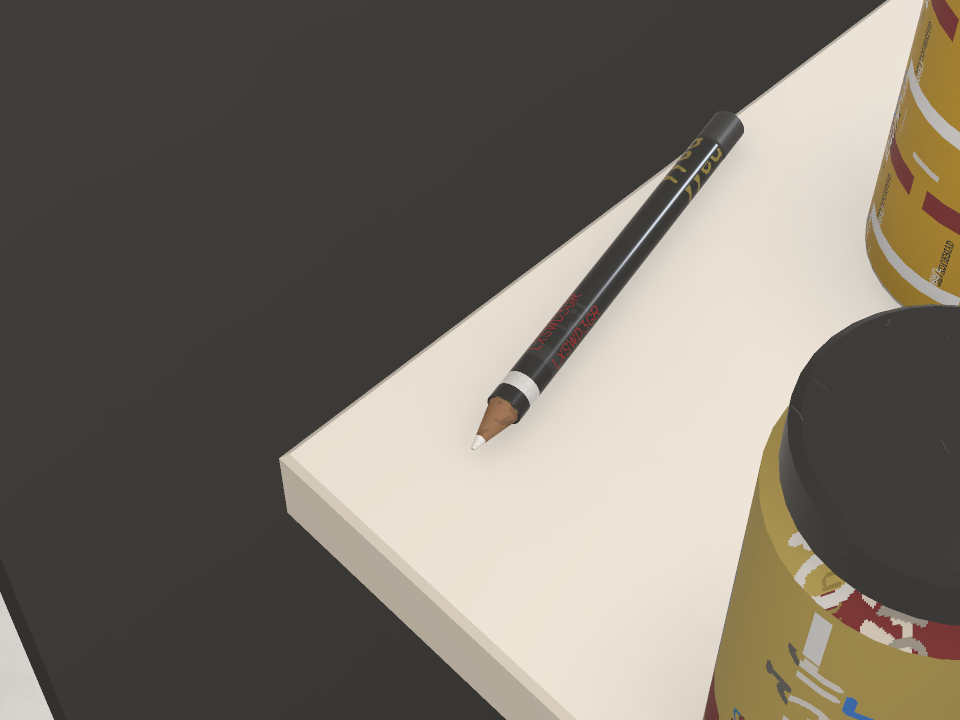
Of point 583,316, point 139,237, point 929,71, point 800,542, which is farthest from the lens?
point 139,237

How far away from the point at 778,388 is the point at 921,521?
0.597 ft

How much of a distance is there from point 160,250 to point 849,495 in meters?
0.49

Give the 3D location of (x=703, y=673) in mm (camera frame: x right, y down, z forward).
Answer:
(52, 72, 421)

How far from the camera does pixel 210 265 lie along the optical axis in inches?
30.27

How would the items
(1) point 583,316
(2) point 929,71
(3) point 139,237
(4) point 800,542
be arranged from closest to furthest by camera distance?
(4) point 800,542, (2) point 929,71, (1) point 583,316, (3) point 139,237

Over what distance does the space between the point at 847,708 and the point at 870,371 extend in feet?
0.20

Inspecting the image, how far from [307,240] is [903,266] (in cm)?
38.8

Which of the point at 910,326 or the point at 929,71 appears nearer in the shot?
the point at 910,326

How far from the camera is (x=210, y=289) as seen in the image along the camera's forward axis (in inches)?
30.69

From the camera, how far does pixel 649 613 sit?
0.43 m

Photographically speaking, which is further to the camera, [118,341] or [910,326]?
[118,341]

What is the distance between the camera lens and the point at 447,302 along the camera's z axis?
93.9 centimetres

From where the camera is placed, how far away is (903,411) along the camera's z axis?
0.30m

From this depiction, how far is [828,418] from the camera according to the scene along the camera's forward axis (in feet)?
0.99

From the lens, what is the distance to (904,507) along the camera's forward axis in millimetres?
291

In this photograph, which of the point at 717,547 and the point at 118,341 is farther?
the point at 118,341

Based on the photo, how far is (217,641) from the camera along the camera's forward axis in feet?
3.22

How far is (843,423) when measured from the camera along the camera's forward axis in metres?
0.30

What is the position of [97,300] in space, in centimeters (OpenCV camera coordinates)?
(-15.3, -2.4, 72.8)

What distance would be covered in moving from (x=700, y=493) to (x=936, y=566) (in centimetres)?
16.7

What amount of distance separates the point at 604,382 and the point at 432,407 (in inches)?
1.77

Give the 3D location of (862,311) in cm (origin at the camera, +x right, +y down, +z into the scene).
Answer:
(10.2, -1.3, 48.5)
